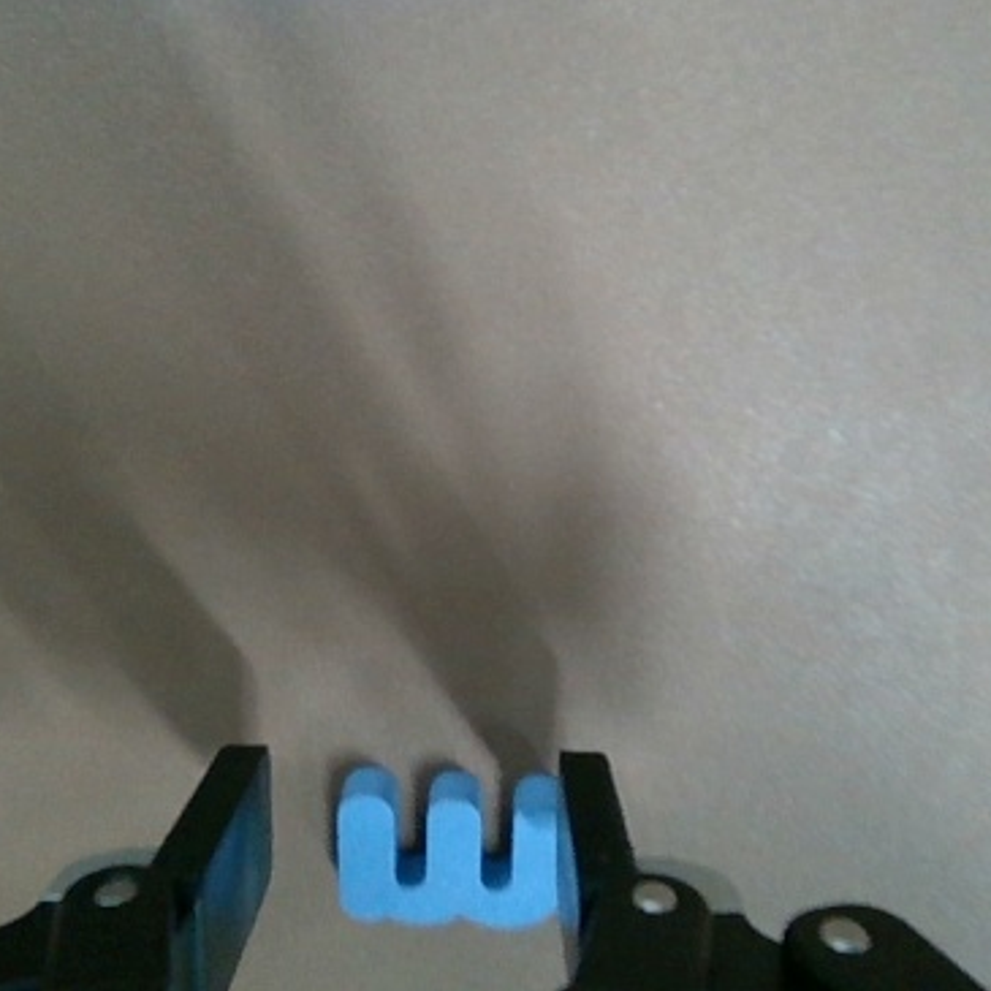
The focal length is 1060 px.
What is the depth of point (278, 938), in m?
0.181
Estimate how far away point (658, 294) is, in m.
0.148
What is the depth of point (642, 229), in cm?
14.5
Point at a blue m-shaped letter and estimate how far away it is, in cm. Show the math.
Location: (446, 856)
Endpoints: (450, 922), (455, 771)
Size in the image = √((455 − 450)² + (922 − 771)²) = 151 px
Actual size ≈ 2.4 cm
Distance from the camera = focal length × actual size / size in the image = 1060 × 2.4 / 151 = 16.8 cm
